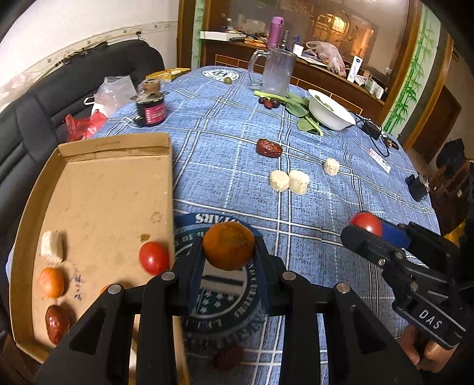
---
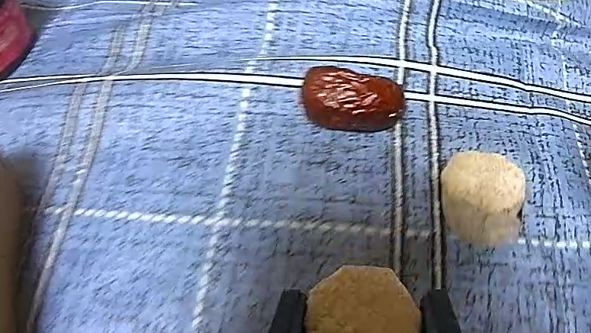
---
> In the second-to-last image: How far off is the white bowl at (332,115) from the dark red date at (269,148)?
I get 8.7 inches.
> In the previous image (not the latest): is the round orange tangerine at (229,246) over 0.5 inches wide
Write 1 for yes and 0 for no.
1
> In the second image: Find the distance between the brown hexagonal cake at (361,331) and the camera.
Close to 4.2 inches.
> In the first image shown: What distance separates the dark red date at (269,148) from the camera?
10.9 inches, roughly.
